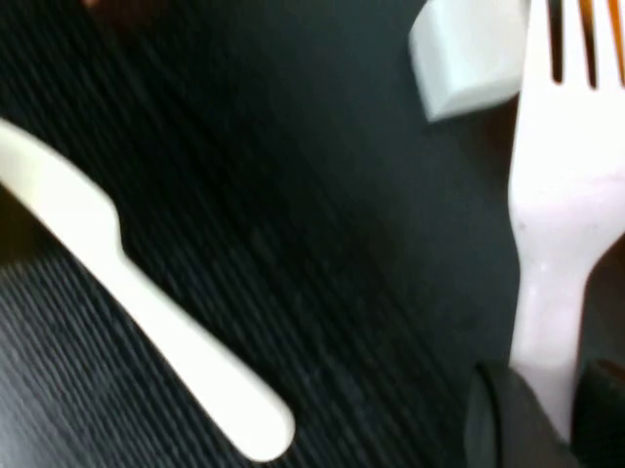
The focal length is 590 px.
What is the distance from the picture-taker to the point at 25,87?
22.6 cm

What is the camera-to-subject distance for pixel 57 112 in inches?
8.94

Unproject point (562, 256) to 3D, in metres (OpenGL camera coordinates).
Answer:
(0.050, -0.002, -0.118)

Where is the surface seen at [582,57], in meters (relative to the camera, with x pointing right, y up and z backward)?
(0.056, 0.039, -0.123)

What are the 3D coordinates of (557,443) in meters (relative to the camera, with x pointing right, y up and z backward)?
(0.036, -0.029, -0.087)

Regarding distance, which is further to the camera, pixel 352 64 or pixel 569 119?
pixel 352 64

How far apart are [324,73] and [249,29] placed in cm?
3.3

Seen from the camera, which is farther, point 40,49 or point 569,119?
point 40,49

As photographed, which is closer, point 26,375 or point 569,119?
point 569,119

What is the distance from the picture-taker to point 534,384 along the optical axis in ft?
0.377

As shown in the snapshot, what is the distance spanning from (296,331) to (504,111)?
119 mm

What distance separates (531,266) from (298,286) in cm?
12.2

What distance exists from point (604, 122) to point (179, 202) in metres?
0.155

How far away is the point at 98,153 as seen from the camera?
227 mm

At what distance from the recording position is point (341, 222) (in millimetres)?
230

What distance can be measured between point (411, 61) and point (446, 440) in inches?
5.86

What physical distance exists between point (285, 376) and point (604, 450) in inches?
5.44

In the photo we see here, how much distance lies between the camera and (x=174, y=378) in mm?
224

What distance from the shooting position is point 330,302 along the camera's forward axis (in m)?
0.230

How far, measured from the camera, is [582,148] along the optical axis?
0.382ft

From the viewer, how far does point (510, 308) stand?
0.236 metres
